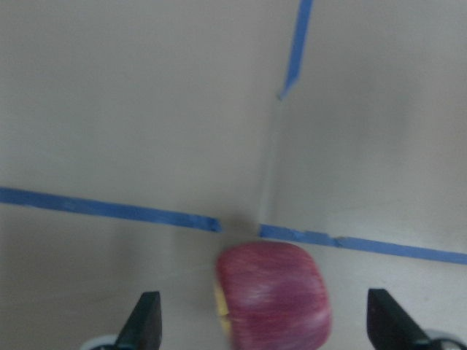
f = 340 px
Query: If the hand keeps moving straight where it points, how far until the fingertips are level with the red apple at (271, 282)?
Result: 5.0 centimeters.
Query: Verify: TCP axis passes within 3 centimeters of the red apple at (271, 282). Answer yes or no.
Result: Yes.
